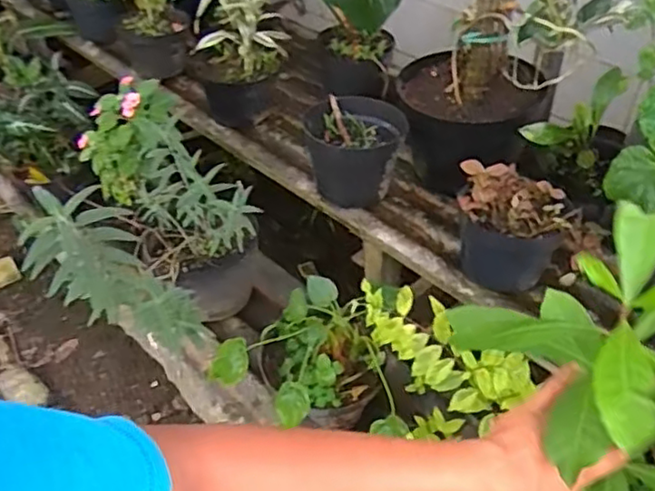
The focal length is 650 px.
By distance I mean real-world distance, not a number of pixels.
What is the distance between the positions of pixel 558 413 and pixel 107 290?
2.420ft

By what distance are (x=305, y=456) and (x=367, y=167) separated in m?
0.748

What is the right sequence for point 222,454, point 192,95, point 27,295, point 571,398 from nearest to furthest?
point 222,454 < point 571,398 < point 192,95 < point 27,295

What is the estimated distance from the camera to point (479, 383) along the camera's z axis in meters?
0.862

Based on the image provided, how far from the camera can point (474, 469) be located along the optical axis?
0.490m

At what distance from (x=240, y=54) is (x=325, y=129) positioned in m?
0.315

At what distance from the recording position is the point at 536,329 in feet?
1.940

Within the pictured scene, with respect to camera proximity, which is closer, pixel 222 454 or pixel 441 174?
pixel 222 454

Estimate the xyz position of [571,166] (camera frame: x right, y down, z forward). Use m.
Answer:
(0.438, -0.143, 1.161)

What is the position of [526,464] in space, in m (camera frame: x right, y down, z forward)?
(0.156, 0.172, 0.507)

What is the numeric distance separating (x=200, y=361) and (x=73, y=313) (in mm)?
985

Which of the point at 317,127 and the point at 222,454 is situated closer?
the point at 222,454

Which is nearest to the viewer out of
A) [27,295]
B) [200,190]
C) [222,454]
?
[222,454]

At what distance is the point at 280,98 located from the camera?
1438mm

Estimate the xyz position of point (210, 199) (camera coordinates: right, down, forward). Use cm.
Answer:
(-21.0, -8.2, 116.1)

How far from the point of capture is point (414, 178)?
1326 millimetres

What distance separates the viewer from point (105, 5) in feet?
5.607

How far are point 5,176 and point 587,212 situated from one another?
1.393 meters

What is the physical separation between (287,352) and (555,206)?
0.510 meters

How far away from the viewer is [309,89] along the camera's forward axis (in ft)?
5.056

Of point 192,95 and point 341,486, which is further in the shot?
point 192,95

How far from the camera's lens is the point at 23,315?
7.213ft

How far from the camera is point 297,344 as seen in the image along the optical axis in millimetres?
1124
